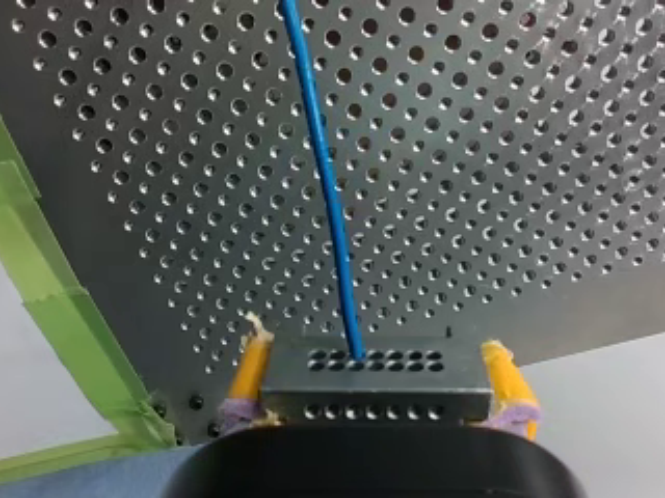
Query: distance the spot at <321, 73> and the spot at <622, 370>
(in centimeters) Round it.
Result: 31
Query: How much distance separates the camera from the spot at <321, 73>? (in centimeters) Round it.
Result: 34
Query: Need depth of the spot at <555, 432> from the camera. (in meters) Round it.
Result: 0.48
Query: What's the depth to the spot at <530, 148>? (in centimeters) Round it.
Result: 36
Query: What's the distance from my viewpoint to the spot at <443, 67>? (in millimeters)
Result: 342
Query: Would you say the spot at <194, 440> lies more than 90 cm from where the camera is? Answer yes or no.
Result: No
